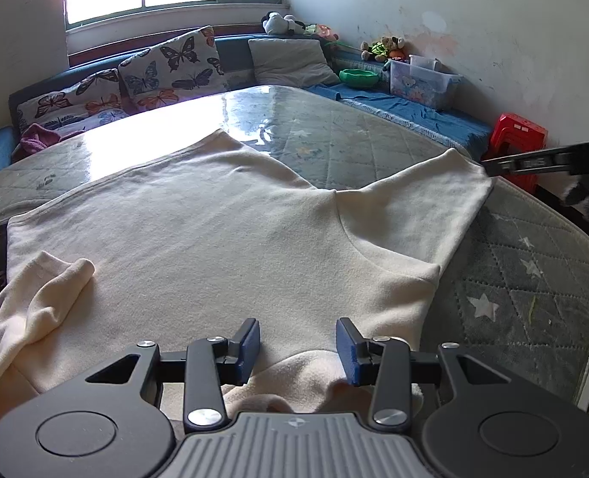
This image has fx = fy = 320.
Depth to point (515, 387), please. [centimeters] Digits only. 5.9
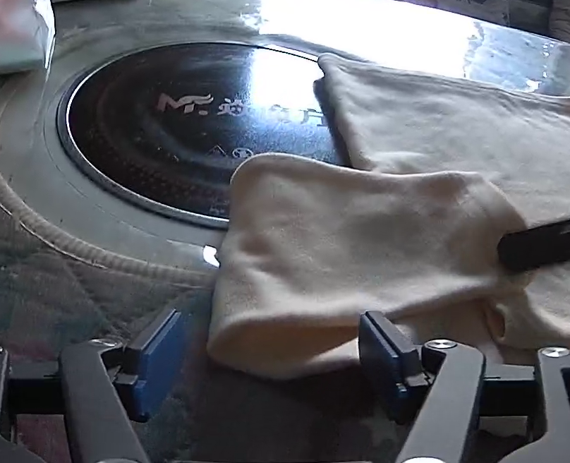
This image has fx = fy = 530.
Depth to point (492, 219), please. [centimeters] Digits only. 22.1
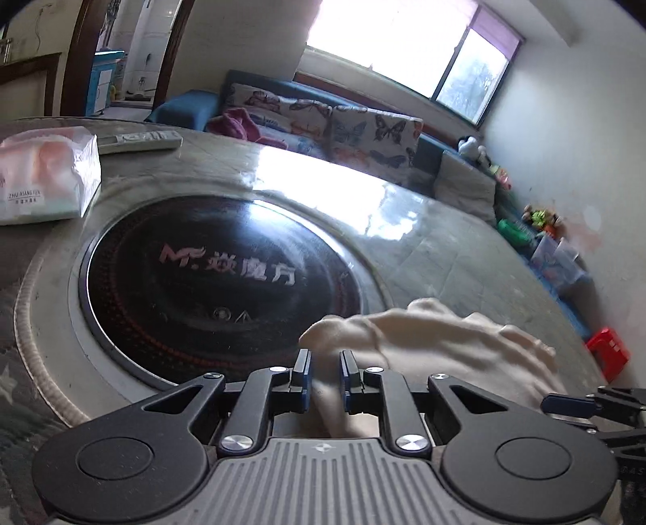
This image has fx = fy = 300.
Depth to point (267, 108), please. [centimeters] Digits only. 142.8
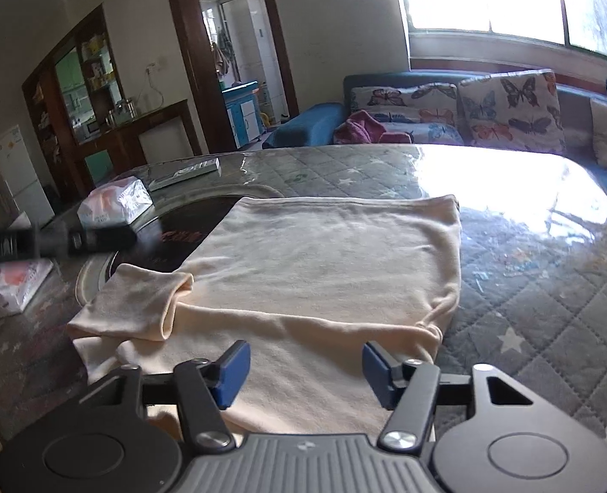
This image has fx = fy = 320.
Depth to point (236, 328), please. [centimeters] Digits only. 22.7
